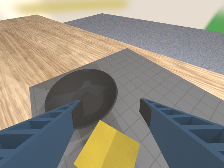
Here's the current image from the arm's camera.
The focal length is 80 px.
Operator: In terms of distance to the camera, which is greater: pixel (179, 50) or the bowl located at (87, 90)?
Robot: Pixel (179, 50).
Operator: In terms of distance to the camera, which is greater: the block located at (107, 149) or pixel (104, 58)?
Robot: Pixel (104, 58).
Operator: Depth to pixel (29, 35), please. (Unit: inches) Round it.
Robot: 19in.
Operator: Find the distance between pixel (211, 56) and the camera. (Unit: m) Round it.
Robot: 1.75m.
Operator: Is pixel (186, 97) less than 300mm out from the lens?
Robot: Yes.
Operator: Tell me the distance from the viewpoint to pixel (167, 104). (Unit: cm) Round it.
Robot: 19cm.
